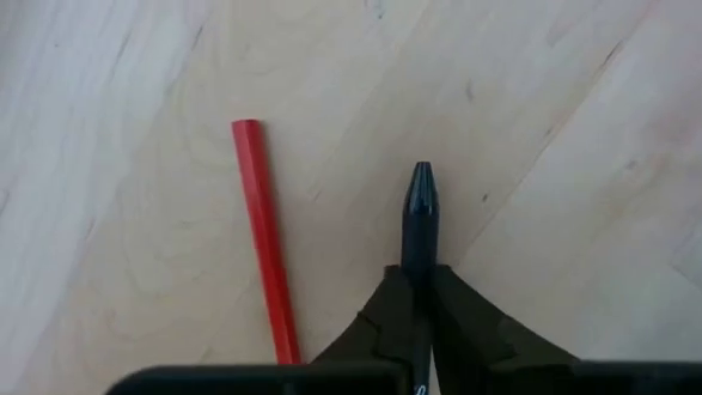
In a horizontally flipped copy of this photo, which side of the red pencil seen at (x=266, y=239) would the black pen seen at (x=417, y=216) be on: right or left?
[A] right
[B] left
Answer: [B] left
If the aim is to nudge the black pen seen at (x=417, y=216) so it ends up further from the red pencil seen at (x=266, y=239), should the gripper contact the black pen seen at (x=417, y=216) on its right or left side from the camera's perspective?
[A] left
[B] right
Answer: [A] left
